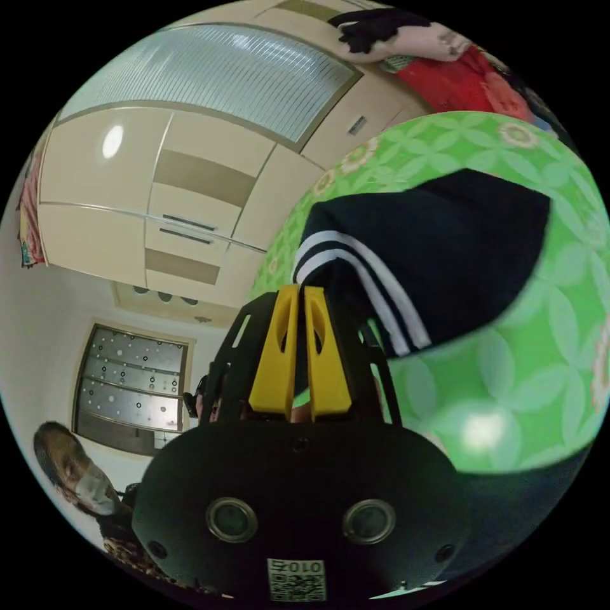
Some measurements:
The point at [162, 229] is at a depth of 59.2 centimeters.
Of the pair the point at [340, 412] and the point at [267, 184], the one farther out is the point at [267, 184].
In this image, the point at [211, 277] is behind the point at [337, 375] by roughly 81.8 centimeters.
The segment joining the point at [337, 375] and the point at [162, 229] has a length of 92.5 centimeters.
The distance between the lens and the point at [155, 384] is 148.2 centimeters.
